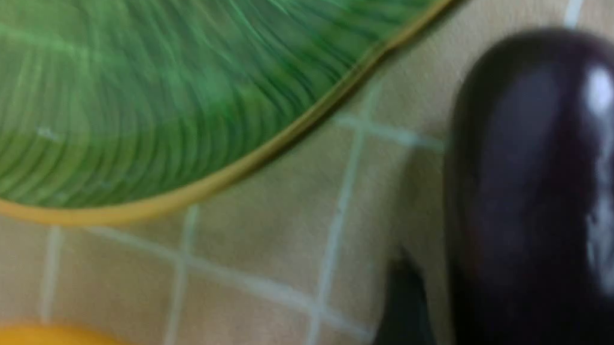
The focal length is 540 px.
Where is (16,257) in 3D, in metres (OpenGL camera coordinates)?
(-0.083, -0.024, -0.160)

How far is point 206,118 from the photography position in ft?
0.45

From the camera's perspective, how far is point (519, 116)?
8.9 cm

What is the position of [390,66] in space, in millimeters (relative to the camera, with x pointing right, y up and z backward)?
(20, 26, -129)

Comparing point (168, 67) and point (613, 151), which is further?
point (168, 67)

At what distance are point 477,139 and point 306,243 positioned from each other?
0.06 m

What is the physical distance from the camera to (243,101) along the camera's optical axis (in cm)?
13.6

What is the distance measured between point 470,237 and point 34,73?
0.12 meters

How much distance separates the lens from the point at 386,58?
0.13 m

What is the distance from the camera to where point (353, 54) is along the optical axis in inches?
5.05

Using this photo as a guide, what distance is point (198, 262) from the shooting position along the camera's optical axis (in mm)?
145

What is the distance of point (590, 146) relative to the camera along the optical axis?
0.279ft

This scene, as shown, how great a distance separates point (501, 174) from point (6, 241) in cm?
14.0

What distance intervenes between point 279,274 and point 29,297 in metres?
0.08

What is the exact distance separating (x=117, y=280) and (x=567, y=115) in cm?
12.1

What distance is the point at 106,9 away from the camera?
0.15m

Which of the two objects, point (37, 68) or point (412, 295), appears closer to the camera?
point (412, 295)

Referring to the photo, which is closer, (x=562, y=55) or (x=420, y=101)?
(x=562, y=55)

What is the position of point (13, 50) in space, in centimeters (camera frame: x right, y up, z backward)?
(-8.1, 3.4, -15.5)

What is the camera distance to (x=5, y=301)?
0.532 ft

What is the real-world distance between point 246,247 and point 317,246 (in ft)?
0.06
